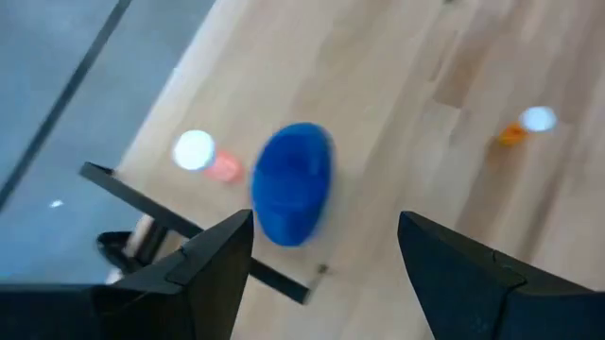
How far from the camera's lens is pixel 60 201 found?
1423 millimetres

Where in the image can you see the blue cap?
[293, 184]

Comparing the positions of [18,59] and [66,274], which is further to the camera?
[18,59]

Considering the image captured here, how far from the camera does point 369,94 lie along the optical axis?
0.406 metres

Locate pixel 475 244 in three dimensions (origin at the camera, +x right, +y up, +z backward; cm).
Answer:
(4.4, -1.8, -7.8)

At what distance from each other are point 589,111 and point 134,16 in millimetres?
1869

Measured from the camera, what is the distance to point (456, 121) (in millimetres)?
382

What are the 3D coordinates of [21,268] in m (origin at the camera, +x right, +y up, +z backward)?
(-1.292, -0.440, -1.384)

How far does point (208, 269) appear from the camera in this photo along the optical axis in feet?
0.219

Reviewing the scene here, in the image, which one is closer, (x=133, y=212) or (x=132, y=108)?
(x=133, y=212)

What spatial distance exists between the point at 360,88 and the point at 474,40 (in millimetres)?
161

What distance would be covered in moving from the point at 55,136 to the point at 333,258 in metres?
1.718

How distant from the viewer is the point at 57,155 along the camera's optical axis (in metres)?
1.473

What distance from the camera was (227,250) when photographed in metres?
0.077

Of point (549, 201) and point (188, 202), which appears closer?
point (188, 202)

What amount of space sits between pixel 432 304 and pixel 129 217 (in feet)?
5.001

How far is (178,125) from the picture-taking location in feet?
0.883

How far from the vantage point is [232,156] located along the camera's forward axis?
251 millimetres
